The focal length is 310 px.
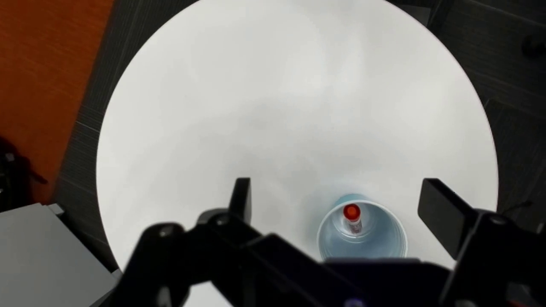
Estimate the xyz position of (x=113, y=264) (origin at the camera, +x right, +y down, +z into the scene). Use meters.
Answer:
(-0.692, 0.470, 1.335)

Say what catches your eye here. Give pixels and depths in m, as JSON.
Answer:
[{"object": "cup", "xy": [377, 236], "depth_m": 0.416}]

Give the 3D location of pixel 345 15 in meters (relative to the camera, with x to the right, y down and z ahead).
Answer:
(0.097, -0.193, 0.434)

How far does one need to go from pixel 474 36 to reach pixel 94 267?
1614mm

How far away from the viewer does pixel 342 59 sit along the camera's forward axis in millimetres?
439

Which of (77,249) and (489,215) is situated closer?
(489,215)

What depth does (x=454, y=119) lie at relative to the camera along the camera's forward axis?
1.402 ft

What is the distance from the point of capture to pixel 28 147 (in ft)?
4.439

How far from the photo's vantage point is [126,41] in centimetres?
125.2

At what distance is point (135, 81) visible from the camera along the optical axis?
485mm

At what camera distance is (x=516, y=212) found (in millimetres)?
1081

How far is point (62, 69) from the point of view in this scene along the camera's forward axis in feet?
4.279

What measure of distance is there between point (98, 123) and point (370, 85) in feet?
4.002

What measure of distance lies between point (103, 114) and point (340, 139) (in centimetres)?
116.9

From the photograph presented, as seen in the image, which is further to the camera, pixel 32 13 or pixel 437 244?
pixel 32 13

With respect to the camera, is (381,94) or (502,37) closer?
(381,94)

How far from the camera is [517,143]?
106.2 cm

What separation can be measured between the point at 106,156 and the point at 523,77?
4.104 feet
